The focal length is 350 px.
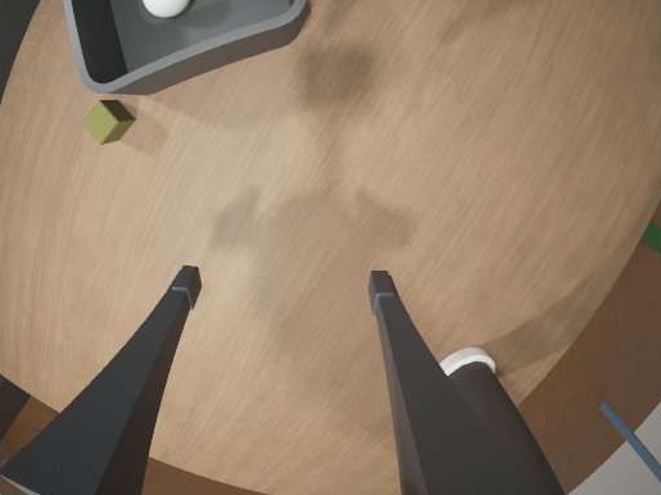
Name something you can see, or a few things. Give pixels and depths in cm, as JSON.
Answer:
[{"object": "block", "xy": [108, 121], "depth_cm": 23.5}, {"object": "bin", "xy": [217, 5], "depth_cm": 24.0}]

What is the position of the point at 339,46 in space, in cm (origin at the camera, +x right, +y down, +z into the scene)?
(0.9, -17.6, 27.1)

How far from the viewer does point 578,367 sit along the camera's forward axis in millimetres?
1572

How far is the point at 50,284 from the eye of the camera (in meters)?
0.321

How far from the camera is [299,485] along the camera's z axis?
0.510 meters

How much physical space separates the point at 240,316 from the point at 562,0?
516 millimetres

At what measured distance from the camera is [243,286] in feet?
1.143

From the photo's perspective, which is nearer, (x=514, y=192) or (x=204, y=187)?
(x=204, y=187)

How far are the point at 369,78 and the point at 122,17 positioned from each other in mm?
240

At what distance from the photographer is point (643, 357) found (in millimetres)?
1740

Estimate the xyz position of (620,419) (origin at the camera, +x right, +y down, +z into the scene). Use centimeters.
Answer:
(203.4, 124.4, 164.1)

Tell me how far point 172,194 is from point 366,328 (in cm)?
25.1

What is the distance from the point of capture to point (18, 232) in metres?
0.292

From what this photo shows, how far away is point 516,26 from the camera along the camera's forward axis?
0.274 m

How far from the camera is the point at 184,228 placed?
31.8 cm

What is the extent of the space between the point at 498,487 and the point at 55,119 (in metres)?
0.411

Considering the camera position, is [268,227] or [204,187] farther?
[268,227]
